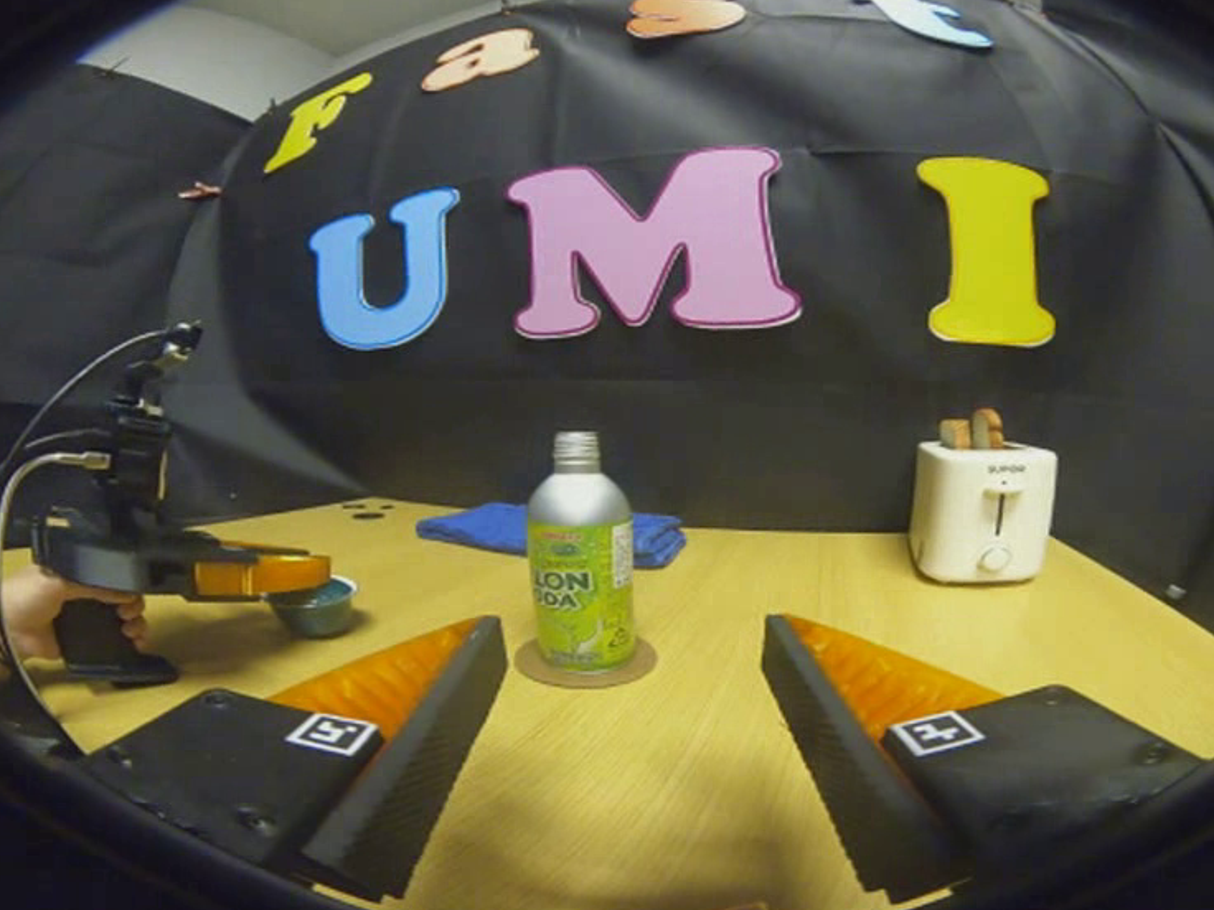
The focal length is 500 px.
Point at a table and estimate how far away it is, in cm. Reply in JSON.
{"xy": [649, 783], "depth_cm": 18.8}
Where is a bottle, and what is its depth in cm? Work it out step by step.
Pixel: (583, 569)
Endpoints: (526, 556), (634, 551)
Span in pixels = √((634 - 526)² + (556 - 551)²) = 108 px
True span ≈ 6.4 cm
Distance from the camera = focal length × true span / span in pixels = 500 × 6.4 / 108 = 29.6 cm
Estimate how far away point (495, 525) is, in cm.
63.0
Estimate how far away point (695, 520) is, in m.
0.67
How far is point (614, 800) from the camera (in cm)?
17.4
